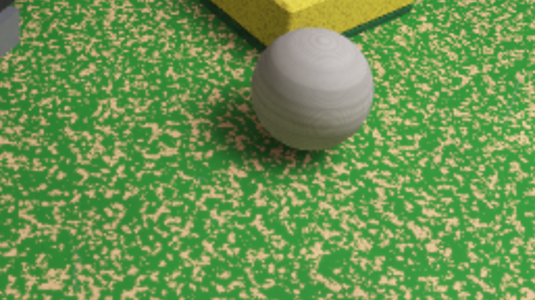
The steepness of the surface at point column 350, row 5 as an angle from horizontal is 90 degrees.
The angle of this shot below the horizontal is 43 degrees.
